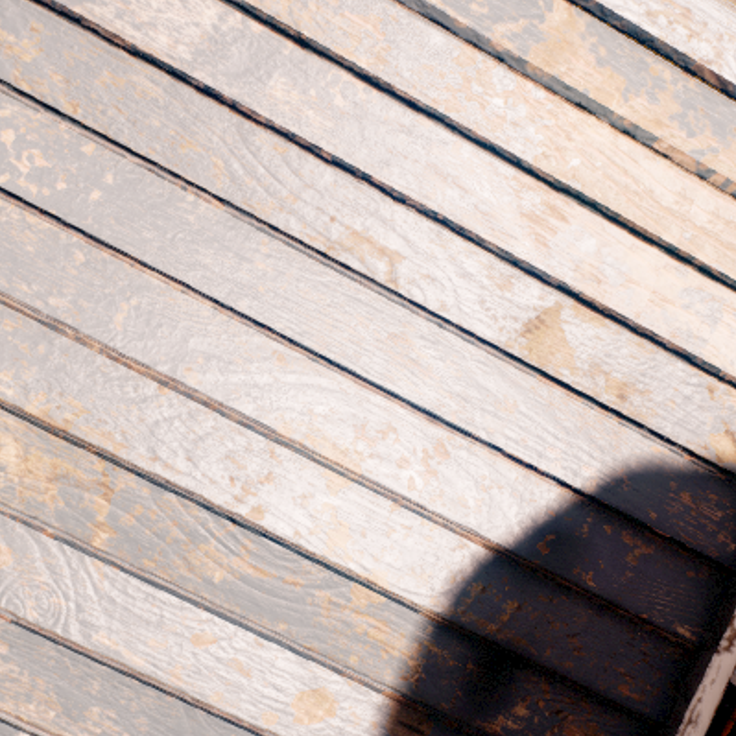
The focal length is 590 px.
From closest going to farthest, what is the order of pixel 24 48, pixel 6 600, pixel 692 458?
pixel 6 600
pixel 24 48
pixel 692 458

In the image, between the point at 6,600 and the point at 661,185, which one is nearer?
the point at 6,600

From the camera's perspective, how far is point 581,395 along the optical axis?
1.51 meters

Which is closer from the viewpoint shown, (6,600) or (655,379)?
(6,600)

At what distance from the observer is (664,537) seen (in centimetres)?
150

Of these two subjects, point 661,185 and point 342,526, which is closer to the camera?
point 342,526

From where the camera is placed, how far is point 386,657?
4.39ft

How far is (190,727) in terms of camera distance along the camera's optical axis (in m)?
1.24

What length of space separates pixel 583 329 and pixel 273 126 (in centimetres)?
89

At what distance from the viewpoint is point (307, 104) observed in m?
1.49

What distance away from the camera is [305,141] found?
1.47 meters

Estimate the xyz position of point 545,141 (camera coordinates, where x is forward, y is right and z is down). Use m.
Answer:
(1.58, 0.42, -0.53)

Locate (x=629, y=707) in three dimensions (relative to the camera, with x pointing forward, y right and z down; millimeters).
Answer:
(1422, 646, 844)

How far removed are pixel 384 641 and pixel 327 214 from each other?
102 centimetres

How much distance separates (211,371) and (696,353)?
1.19 m

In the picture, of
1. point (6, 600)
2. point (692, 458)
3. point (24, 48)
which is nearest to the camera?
point (6, 600)

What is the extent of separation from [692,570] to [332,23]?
1.60 metres

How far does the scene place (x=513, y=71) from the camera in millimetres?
1604

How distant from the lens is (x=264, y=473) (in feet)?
4.44

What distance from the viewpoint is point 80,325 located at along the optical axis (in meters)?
1.31

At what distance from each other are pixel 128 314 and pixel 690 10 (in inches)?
61.9

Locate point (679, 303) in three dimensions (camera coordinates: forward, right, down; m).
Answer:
(1.59, 0.76, -0.14)

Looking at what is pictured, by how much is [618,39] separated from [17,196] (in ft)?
4.90
